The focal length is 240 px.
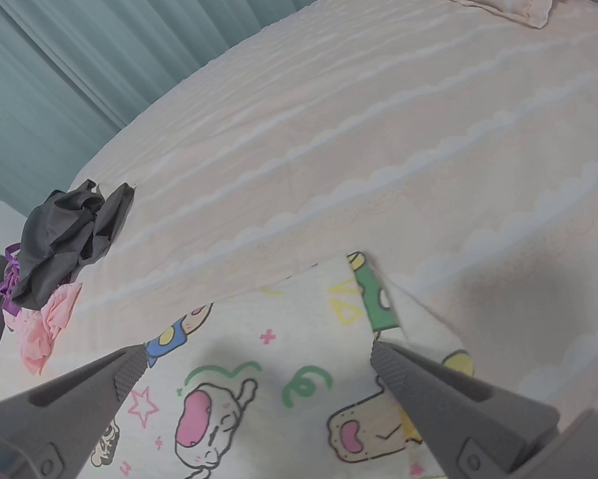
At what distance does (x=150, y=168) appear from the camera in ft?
1.22

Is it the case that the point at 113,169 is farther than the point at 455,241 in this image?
Yes

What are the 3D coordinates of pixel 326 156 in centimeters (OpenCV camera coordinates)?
(2.5, -7.0, 20.0)

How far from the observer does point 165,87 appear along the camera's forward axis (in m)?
1.09

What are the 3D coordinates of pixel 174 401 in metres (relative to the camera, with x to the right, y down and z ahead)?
(-0.059, 0.083, 0.097)

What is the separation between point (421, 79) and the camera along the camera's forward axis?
20.6 cm

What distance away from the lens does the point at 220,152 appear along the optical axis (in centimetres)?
28.5

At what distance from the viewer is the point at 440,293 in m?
0.12

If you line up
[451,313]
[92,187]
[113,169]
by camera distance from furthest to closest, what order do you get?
[113,169]
[92,187]
[451,313]

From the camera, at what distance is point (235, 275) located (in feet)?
0.56

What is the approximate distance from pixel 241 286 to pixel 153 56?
1471 mm

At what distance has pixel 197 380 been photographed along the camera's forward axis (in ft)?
0.33

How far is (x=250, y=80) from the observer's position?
1.316 feet

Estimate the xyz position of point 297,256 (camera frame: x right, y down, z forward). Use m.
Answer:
(-0.001, 0.012, 0.161)

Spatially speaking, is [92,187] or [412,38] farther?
[92,187]

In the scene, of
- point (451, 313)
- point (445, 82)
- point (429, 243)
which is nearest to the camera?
point (451, 313)

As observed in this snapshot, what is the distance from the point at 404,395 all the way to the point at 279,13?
1517 mm

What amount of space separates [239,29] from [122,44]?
2.130 feet

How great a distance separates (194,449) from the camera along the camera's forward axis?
0.08 metres

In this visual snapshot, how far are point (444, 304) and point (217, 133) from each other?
342mm

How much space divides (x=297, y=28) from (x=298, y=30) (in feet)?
0.11

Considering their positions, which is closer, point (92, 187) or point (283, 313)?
point (283, 313)
